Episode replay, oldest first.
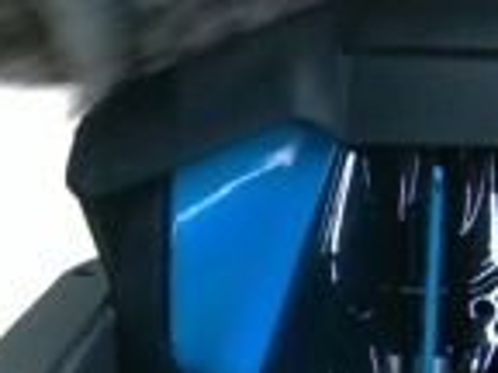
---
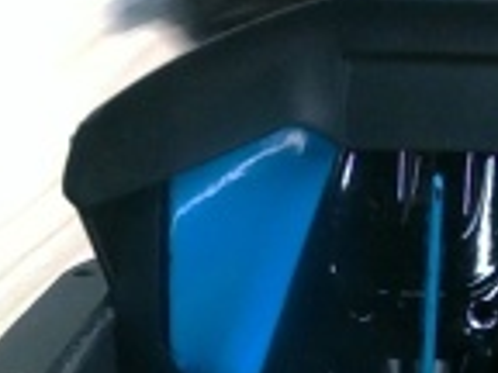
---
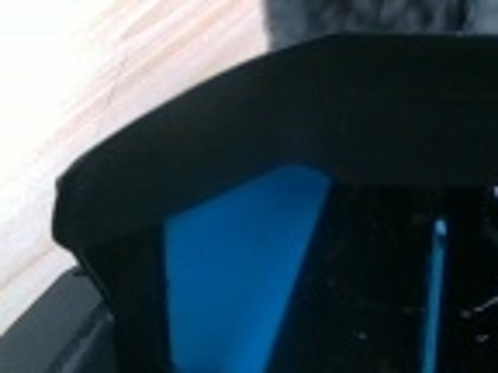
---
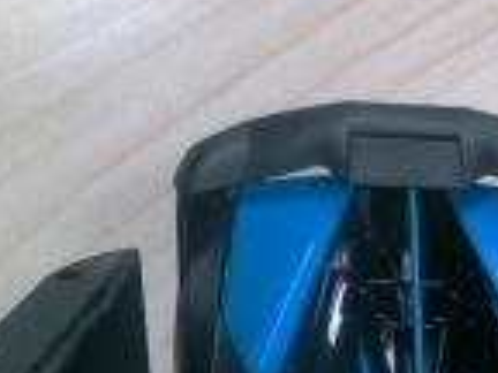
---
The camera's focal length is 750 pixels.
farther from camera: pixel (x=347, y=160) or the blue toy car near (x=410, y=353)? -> Pixel (x=347, y=160).
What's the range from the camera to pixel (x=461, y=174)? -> About 4.2 inches.
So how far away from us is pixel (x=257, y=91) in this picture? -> About 6.3 inches.
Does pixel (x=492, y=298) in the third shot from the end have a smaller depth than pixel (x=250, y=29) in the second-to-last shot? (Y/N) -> Y.
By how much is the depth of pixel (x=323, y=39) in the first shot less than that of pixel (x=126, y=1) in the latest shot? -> 4.1 inches.
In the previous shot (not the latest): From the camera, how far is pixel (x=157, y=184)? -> About 3.0 inches.
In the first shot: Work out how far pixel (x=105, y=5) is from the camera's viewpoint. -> About 2.9 inches.
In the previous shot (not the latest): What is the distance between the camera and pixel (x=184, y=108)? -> About 2.8 inches.
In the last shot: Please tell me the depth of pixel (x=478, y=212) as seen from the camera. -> About 4.1 inches.
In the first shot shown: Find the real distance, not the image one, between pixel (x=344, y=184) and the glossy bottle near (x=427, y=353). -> About 0.7 inches.
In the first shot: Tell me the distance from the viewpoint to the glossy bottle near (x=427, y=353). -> About 2.9 inches.
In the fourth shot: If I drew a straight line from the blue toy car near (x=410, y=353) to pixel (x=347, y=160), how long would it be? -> About 1.4 inches.
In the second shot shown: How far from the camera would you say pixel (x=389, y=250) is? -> About 2.9 inches.
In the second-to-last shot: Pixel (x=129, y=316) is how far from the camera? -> About 3.3 inches.
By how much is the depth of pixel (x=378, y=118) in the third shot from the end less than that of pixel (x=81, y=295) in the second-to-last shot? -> 0.8 inches.
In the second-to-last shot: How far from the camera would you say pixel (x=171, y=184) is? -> About 3.0 inches.
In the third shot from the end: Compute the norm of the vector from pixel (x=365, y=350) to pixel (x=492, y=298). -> About 0.5 inches.
